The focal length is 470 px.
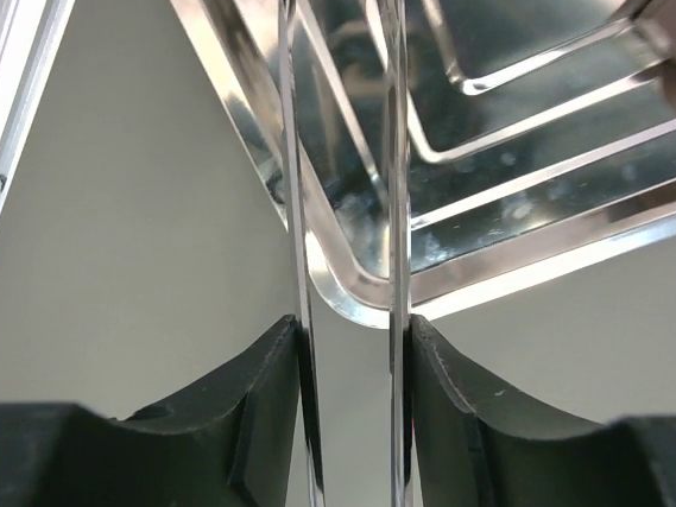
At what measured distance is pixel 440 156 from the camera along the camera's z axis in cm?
19.4

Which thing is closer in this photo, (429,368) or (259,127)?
(429,368)

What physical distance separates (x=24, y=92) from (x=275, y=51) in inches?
4.22

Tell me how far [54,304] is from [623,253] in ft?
0.901

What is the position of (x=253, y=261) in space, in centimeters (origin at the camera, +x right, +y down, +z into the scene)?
(-3.9, 0.4, 21.8)

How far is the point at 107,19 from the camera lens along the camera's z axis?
0.599 feet

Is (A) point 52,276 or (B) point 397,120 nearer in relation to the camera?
(B) point 397,120

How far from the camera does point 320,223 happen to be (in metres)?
0.205

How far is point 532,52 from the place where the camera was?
0.177 m

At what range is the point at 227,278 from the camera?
0.222 meters

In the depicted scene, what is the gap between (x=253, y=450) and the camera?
79mm

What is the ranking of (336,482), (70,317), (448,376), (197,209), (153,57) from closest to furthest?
(448,376)
(153,57)
(197,209)
(70,317)
(336,482)

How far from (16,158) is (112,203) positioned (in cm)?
4.4

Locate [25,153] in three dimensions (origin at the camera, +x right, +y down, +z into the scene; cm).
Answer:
(-13.6, -4.3, 20.5)

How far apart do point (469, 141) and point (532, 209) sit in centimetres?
4.1

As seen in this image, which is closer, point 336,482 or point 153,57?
point 153,57

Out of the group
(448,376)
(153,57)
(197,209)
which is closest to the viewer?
(448,376)

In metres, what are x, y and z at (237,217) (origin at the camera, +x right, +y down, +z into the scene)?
(-0.045, -0.016, 0.210)

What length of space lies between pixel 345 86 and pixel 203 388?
13.7cm

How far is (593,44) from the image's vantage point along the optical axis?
17.5 cm

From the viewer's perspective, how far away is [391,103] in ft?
0.614

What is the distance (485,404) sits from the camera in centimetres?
7.7

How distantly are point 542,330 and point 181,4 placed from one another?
21.0 cm
